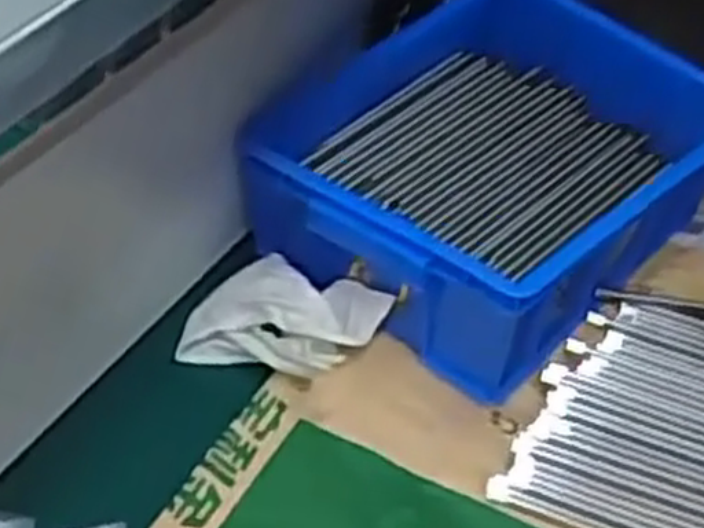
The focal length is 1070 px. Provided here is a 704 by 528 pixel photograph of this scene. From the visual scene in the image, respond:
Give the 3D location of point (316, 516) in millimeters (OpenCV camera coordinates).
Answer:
(-23, 167, 705)

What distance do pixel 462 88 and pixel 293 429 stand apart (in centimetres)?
33.0

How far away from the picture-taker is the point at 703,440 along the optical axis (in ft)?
2.58

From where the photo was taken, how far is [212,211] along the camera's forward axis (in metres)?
0.89

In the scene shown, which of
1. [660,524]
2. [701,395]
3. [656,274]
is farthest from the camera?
[656,274]

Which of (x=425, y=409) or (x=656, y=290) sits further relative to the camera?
(x=656, y=290)

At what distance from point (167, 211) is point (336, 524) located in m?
0.31

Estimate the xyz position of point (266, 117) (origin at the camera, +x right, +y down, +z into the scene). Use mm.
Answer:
(-68, -116, 851)

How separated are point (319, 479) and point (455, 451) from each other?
10.2 cm

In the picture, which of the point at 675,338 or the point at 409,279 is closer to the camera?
the point at 409,279

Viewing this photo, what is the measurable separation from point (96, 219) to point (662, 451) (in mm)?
469

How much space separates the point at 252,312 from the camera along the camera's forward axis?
822 millimetres

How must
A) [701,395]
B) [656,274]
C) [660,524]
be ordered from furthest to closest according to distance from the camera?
[656,274] > [701,395] > [660,524]

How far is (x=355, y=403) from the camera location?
2.571 ft

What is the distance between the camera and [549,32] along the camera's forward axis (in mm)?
949

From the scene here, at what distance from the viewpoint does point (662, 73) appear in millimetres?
987

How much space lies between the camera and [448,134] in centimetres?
88.7

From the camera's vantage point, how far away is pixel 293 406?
780 mm

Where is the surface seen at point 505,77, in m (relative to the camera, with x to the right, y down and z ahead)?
(0.130, -0.159, 0.921)

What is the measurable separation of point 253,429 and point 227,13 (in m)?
0.30

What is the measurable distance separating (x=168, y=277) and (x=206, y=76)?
0.603 feet

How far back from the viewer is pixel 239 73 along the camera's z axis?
82.9cm
